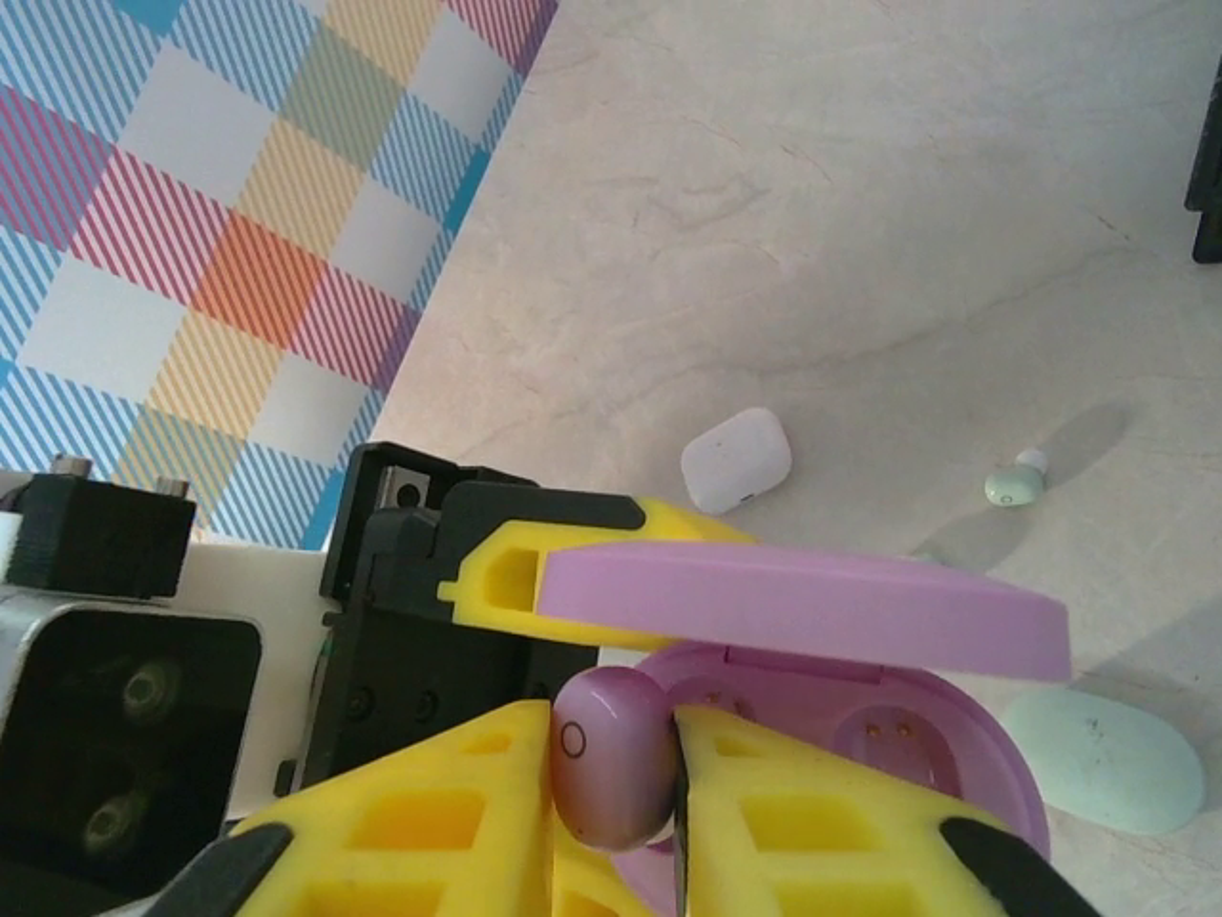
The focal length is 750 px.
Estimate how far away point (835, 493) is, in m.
0.368
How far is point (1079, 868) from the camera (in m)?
0.264
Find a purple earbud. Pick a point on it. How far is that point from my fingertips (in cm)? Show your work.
Where the fingertips would meet: at (614, 744), depth ≈ 9.3 cm
Purple earbud: at (613, 726), depth ≈ 8.2 cm
Ahead = object depth − fingertip depth = 8.2 − 9.3 = -1.1 cm
Right of the fingertips ≈ 0.0 cm
Down from the fingertips ≈ -0.6 cm
Total distance = √(ahead² + right² + down²) = √((-1.1)² + 0.0² + (-0.6)²) = 1.3 cm
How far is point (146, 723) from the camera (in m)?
0.103
